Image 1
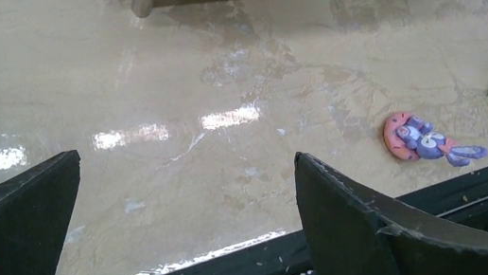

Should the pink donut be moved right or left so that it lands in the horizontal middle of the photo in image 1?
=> left
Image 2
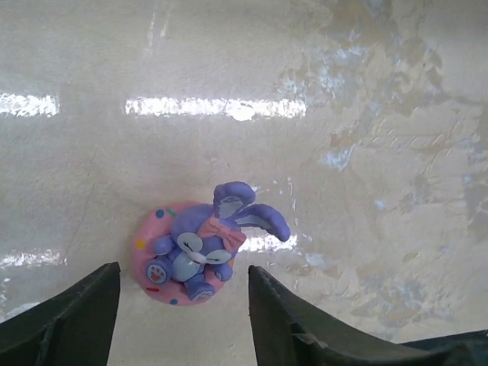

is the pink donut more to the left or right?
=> left
